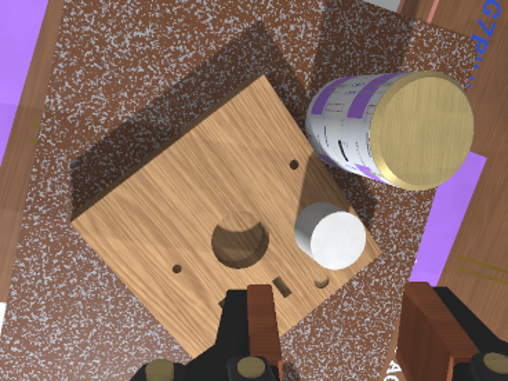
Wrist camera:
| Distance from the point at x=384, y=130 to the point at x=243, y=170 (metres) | 0.11 metres |
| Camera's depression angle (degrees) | 70 degrees |
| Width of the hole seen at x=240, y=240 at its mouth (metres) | 0.05 metres |
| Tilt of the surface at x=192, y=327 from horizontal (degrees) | 0 degrees |
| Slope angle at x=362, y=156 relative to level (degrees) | 90 degrees |
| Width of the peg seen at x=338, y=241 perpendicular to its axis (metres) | 0.04 metres |
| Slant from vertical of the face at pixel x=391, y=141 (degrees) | 90 degrees |
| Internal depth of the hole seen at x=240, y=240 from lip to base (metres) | 0.02 metres |
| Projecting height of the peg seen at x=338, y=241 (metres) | 0.03 metres |
